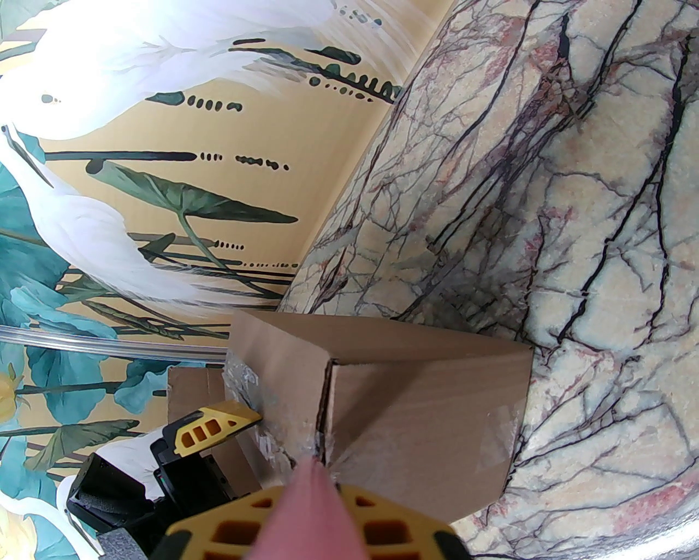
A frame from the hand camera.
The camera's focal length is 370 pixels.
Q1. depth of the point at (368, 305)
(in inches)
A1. about 18 in

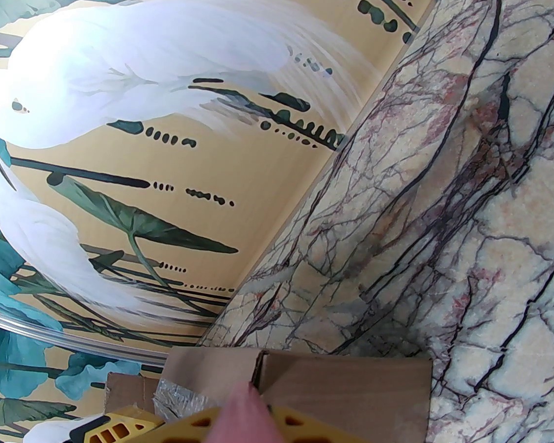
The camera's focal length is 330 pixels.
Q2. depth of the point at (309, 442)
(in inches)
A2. about 3 in

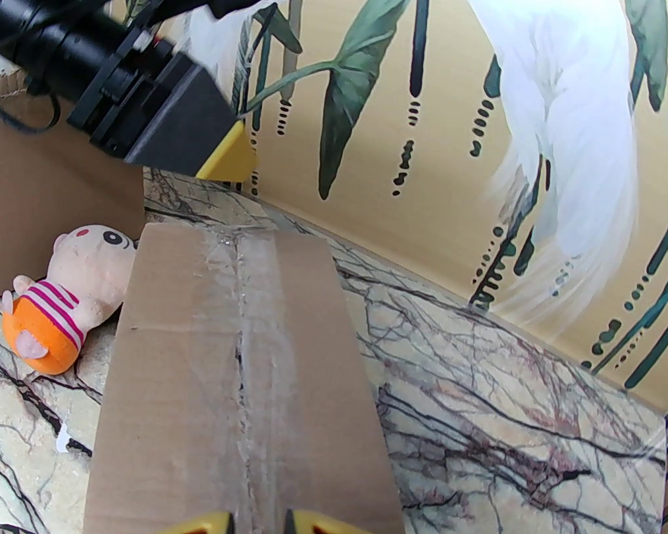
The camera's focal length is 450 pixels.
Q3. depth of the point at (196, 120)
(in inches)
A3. about 8 in

